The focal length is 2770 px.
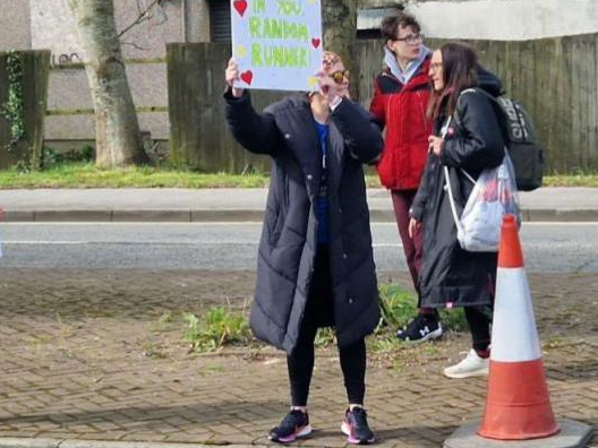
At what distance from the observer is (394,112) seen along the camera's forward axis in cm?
1683

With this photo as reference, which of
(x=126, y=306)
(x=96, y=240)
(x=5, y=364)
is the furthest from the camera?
(x=96, y=240)

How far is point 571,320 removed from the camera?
18185 millimetres

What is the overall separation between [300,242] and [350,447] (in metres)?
0.94

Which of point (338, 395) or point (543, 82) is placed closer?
point (338, 395)

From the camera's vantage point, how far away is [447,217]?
1469 centimetres

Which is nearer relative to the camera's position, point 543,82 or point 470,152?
point 470,152

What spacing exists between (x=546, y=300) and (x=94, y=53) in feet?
81.7

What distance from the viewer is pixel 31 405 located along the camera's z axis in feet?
46.5

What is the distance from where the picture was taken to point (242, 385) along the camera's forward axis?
48.7 feet

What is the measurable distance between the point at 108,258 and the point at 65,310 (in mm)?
6853

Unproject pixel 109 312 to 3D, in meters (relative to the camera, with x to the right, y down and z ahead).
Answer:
(-1.33, 0.63, 19.51)

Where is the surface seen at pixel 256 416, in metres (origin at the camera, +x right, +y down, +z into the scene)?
(-0.21, 0.93, 13.41)

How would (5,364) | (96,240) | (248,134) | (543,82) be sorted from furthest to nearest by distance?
(543,82)
(96,240)
(5,364)
(248,134)

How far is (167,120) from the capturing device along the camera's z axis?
52.1 m

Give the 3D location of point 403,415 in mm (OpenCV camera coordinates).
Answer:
(508, 931, 13434)

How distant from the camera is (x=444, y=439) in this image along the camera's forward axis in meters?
12.5

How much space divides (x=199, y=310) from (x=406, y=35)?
3.85 meters

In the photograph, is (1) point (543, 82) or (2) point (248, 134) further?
(1) point (543, 82)

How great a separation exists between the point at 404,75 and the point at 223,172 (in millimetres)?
28519

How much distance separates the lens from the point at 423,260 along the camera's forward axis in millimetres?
14955

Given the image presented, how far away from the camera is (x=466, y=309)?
1495 centimetres

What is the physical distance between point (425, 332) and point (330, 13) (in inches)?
109
